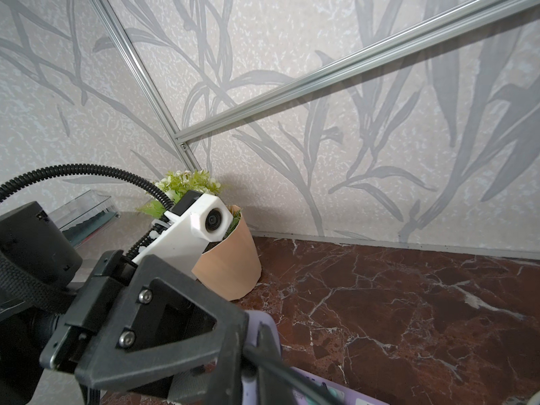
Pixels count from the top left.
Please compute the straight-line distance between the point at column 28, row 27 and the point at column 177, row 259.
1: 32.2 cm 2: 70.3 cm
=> 2
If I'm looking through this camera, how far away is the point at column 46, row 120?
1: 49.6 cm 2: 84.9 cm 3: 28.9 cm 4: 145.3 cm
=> 1
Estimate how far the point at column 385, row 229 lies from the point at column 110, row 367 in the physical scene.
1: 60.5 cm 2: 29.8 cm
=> 1
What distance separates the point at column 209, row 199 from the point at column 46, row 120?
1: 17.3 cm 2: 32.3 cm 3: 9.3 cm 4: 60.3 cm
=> 4
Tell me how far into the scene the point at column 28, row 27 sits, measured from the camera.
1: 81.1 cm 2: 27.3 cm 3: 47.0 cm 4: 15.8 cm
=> 3
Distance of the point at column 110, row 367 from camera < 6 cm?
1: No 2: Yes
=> 1
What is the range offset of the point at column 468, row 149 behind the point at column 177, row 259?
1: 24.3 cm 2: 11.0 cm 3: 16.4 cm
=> 1
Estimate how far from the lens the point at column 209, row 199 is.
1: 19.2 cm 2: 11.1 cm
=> 1
